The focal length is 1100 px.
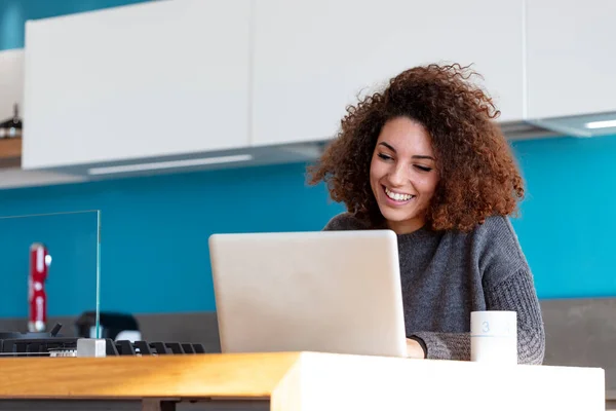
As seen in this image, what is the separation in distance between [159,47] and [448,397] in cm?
245

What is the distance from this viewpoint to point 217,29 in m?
3.67

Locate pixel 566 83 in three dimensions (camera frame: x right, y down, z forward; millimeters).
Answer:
(713, -336, 3025)

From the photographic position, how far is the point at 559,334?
3334 millimetres

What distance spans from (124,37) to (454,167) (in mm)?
1862

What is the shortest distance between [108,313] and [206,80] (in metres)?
1.13

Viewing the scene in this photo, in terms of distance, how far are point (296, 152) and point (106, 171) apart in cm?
82

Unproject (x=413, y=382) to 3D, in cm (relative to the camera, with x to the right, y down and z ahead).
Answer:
(14, 24, 151)

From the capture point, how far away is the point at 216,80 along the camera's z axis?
3.67 metres

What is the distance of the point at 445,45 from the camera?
127 inches

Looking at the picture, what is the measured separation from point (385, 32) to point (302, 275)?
1.84 meters

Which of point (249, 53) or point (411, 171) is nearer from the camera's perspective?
point (411, 171)

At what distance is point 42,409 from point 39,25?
2727mm

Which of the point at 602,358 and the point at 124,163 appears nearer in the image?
the point at 602,358

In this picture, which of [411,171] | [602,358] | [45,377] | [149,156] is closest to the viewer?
[45,377]

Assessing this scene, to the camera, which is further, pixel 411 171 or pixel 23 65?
pixel 23 65

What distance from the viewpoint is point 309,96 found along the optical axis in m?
3.47

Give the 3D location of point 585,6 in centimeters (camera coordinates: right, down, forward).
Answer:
(76, -54, 300)

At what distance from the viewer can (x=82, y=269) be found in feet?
7.07

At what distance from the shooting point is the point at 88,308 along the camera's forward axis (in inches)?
87.4

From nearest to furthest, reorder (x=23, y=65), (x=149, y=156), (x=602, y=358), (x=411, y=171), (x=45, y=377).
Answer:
(x=45, y=377) → (x=411, y=171) → (x=602, y=358) → (x=149, y=156) → (x=23, y=65)

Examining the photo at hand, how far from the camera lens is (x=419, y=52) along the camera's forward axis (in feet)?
10.8

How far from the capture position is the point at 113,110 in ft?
12.7
